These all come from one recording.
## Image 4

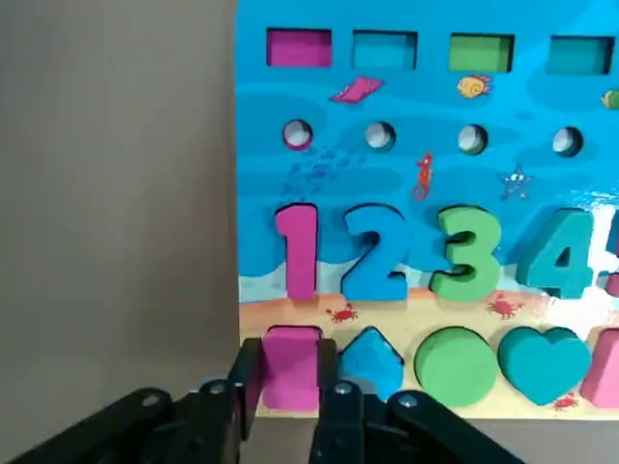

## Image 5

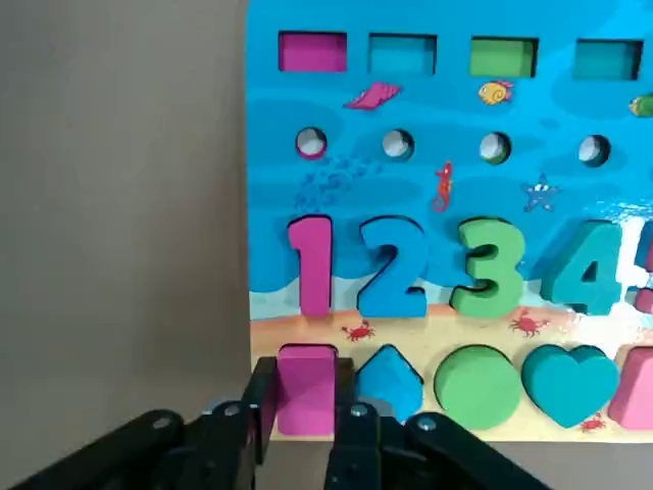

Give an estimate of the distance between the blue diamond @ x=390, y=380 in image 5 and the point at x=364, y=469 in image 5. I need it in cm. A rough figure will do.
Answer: 8 cm
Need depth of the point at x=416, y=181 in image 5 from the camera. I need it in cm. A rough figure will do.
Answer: 15 cm
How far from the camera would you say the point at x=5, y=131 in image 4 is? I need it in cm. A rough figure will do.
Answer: 15 cm
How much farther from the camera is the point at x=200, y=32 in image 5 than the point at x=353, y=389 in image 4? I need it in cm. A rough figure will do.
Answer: 4 cm
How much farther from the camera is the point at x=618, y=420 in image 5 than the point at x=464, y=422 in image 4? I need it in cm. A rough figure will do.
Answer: 7 cm
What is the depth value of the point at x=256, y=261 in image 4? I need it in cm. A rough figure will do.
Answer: 15 cm
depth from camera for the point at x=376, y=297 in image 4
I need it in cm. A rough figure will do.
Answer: 15 cm
